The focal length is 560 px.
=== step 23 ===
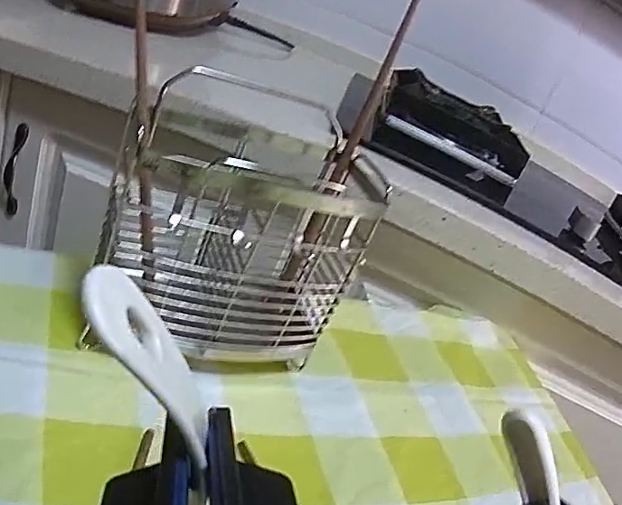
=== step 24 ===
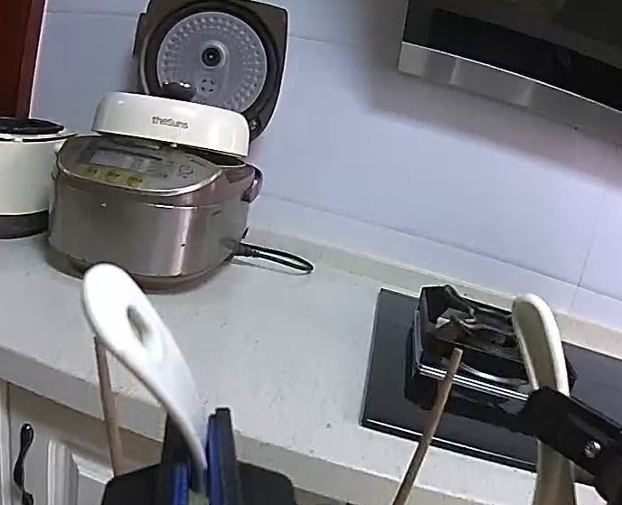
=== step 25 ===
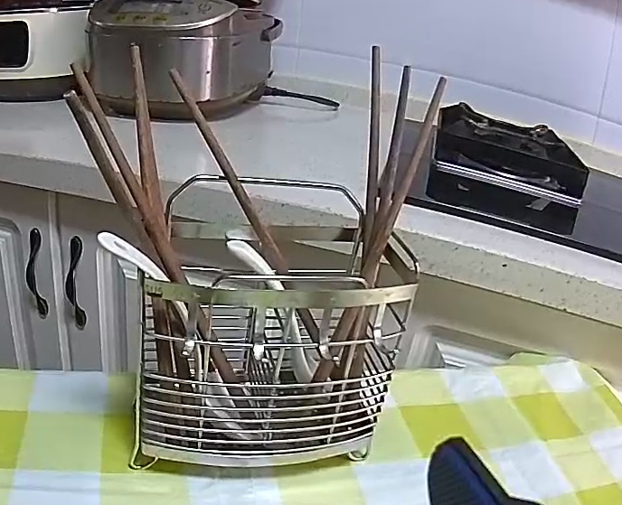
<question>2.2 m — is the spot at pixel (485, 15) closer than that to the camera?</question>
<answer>Yes.</answer>
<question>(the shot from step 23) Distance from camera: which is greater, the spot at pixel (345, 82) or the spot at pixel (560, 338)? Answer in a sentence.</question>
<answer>Of the spot at pixel (345, 82) and the spot at pixel (560, 338), the more distant from the viewpoint is the spot at pixel (345, 82).</answer>
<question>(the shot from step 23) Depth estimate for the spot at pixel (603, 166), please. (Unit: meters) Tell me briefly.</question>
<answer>The depth of the spot at pixel (603, 166) is 1.073 m.</answer>
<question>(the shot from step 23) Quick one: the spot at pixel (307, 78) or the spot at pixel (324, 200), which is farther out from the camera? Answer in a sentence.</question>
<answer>Of the spot at pixel (324, 200) and the spot at pixel (307, 78), the one with the larger depth is the spot at pixel (307, 78).</answer>
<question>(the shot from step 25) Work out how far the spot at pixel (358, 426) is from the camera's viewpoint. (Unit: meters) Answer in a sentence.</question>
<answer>Looking through the camera, the spot at pixel (358, 426) is about 0.343 m away.</answer>
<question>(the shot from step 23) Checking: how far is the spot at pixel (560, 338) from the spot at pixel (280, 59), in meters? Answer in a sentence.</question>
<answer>The actual distance between the spot at pixel (560, 338) and the spot at pixel (280, 59) is close to 0.587 m.</answer>
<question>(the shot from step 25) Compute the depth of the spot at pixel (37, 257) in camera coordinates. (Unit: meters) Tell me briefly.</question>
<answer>The spot at pixel (37, 257) sits 0.664 m from the camera.</answer>
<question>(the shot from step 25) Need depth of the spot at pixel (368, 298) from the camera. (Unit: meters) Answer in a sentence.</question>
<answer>Measured from the camera, the spot at pixel (368, 298) is 0.290 m away.</answer>
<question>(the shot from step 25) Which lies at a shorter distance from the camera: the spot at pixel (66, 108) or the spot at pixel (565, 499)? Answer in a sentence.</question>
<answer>Looking at the spot at pixel (66, 108) and the spot at pixel (565, 499), what sits nearer the lens is the spot at pixel (565, 499).</answer>
